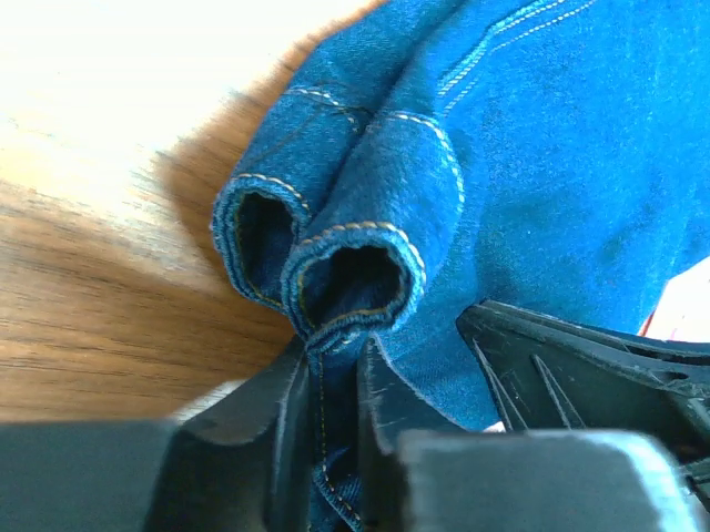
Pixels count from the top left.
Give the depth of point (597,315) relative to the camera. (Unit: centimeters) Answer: Approx. 24 cm
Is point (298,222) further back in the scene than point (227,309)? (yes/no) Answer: No
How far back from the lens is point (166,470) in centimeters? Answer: Approx. 4 cm
